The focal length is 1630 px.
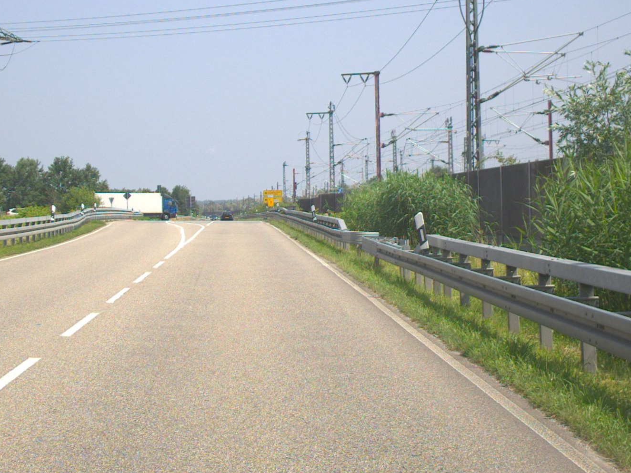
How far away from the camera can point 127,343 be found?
1681 centimetres

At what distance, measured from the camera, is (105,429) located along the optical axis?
35.4 feet

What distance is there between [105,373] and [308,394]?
2202mm

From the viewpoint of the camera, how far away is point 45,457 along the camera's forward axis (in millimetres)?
9559

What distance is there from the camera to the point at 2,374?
1396 centimetres

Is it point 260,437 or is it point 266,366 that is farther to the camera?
point 266,366

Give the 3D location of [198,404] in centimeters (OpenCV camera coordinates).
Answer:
(-87, 124, 1210)

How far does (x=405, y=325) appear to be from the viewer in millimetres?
19730

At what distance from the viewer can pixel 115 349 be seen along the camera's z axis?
52.9 feet

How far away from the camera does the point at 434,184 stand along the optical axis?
47.5 meters

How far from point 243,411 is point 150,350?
4610 mm

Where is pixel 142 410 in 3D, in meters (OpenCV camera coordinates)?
(-1.24, 1.24, 11.68)

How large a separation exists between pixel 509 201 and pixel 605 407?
142 feet

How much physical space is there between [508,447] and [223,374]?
14.6 feet

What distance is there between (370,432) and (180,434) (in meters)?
1.27

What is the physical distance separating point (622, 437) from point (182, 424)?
295cm

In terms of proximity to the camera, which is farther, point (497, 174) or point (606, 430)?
point (497, 174)

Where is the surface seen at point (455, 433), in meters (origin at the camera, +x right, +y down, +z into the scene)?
(0.91, 1.28, 10.70)

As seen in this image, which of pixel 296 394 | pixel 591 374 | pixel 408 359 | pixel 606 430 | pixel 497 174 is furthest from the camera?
pixel 497 174

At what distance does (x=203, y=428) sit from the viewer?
10748 millimetres

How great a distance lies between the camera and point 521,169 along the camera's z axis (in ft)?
169

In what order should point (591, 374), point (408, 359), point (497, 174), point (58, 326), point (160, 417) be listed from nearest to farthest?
1. point (160, 417)
2. point (591, 374)
3. point (408, 359)
4. point (58, 326)
5. point (497, 174)

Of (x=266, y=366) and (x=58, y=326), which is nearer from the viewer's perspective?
(x=266, y=366)
